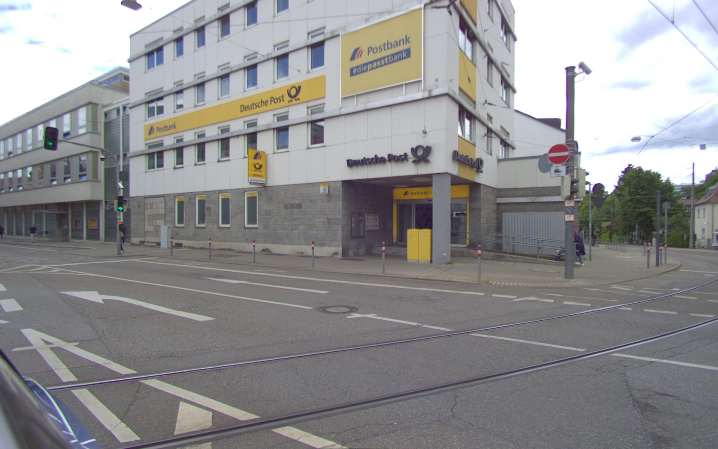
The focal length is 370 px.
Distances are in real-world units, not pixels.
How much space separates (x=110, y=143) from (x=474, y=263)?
103 feet

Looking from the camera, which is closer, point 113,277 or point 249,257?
point 113,277

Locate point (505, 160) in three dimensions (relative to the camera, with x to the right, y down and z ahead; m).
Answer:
(8.36, -3.36, 20.44)

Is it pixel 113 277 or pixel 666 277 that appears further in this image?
pixel 666 277

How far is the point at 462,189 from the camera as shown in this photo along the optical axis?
1856 centimetres

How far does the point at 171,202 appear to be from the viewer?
964 inches

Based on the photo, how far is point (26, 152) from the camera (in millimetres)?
40425

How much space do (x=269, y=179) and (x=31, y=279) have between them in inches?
418

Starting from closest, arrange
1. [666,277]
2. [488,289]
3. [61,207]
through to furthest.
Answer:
[488,289], [666,277], [61,207]

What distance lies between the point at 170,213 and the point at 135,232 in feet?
15.9

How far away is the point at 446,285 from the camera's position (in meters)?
9.72

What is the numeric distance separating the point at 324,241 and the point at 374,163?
4.29 meters

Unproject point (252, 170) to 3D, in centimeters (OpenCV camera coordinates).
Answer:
(-506, -255, 1870)

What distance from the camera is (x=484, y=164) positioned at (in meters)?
18.1

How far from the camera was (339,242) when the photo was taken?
55.1ft

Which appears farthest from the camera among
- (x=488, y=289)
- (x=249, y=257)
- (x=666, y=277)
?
(x=249, y=257)

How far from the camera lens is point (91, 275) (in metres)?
11.6

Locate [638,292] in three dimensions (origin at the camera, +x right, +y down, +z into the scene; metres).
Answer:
(6.58, 1.56, 8.63)

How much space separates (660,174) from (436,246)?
8569cm

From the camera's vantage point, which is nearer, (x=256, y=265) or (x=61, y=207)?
(x=256, y=265)

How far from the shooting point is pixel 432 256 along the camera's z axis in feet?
47.9

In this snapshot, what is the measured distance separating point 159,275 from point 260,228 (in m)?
8.14

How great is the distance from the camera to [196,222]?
2303 cm
